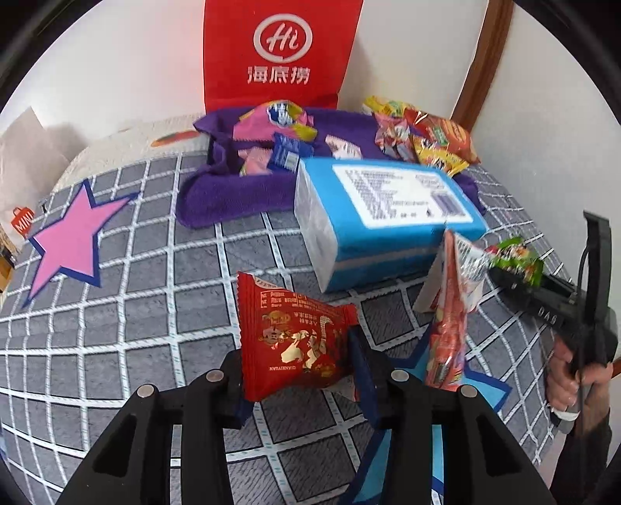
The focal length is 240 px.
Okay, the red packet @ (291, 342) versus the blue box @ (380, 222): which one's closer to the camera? The red packet
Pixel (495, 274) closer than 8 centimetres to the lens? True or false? False
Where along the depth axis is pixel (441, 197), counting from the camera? 16.8 centimetres
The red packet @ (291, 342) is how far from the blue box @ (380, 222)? 9.1 centimetres
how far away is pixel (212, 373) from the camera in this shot 7.5 centimetres
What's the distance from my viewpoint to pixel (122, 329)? 12.6 centimetres
